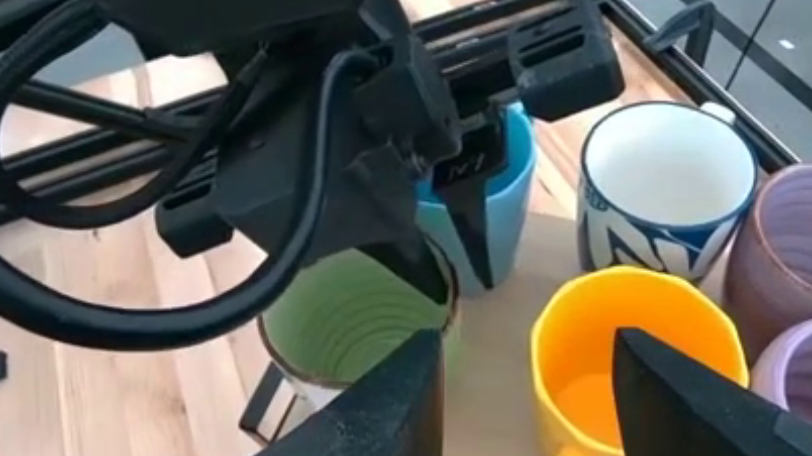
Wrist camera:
(1) If the blue mug seen at x=669, y=162 were slid left in the camera's view with the gripper held still, would the two get closer? Answer in JSON.
Solution: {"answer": "yes"}
(2) Which side of the orange mug seen at x=621, y=297 is its near side to the gripper, left or right, as the camera sees it? Answer in JSON.
Solution: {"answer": "left"}
(3) Would an arrow drawn from the gripper pointing toward the blue mug seen at x=669, y=162 aim to the left or right? Answer in JSON.
Solution: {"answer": "right"}
